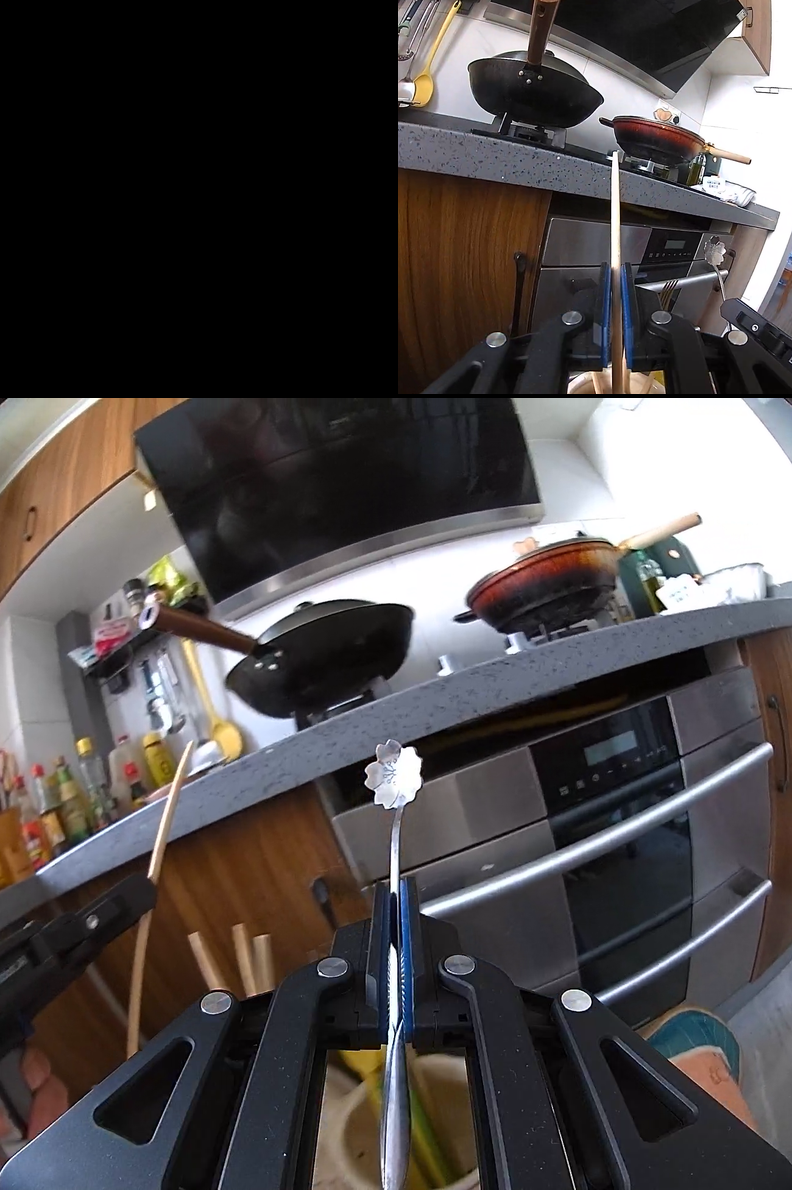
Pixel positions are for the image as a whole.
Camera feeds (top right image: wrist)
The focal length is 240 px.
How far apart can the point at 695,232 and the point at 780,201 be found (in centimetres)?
69.1

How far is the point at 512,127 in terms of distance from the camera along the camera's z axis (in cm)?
51.6

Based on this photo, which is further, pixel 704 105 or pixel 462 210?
pixel 704 105

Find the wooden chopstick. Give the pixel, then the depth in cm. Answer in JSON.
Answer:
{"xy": [615, 238], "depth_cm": 13.8}

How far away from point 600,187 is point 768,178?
1010mm

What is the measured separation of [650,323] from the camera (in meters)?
0.071

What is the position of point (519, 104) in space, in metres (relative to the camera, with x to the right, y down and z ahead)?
(-0.158, -0.192, 0.459)

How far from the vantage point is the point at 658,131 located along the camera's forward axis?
26.24 inches

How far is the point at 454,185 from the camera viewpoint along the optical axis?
24.3 cm

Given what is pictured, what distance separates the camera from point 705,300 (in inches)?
26.51

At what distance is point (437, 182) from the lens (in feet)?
0.758

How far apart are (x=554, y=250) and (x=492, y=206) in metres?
0.111

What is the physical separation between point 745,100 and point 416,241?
1423mm

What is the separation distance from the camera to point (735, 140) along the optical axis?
1094 mm

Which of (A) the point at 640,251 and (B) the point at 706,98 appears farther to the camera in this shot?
(B) the point at 706,98

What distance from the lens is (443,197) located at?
238mm

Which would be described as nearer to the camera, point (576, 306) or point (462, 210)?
point (576, 306)

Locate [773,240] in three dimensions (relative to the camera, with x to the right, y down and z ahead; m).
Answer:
(0.800, 0.185, 0.867)
